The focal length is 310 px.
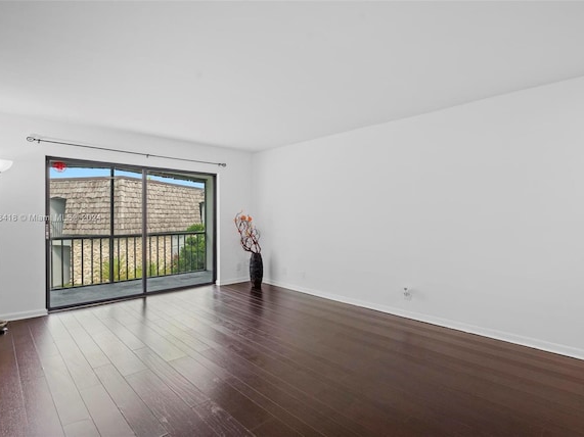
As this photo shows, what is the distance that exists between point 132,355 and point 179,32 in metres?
2.69

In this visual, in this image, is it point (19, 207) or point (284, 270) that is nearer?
point (19, 207)

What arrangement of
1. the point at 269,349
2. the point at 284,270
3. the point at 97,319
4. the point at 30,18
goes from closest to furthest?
the point at 30,18 → the point at 269,349 → the point at 97,319 → the point at 284,270

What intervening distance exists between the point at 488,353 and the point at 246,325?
247 centimetres

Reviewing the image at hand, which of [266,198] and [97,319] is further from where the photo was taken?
[266,198]

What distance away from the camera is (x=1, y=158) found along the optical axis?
147 inches

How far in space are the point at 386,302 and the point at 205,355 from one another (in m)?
2.42

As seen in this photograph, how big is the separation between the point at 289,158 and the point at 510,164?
3.32 metres

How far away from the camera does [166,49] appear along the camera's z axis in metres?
2.31

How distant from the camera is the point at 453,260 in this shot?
11.6ft

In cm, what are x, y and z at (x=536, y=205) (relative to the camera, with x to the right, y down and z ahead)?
(237, -12, 297)

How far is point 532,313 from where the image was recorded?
118 inches

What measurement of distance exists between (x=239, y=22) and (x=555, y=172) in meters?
3.06

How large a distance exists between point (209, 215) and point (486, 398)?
502 cm

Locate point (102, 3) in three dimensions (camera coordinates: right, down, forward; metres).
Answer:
(-1.09, -1.24, 1.82)

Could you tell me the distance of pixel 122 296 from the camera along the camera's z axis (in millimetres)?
4835

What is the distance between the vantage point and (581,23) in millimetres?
1996

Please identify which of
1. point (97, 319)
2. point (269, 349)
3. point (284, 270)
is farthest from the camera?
point (284, 270)

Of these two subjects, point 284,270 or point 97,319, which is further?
point 284,270

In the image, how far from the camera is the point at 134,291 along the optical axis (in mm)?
5257

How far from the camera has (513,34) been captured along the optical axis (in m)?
2.10

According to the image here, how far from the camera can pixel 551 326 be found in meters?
2.90

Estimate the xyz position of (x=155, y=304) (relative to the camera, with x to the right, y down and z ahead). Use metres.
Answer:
(-1.95, 1.24, 4.49)
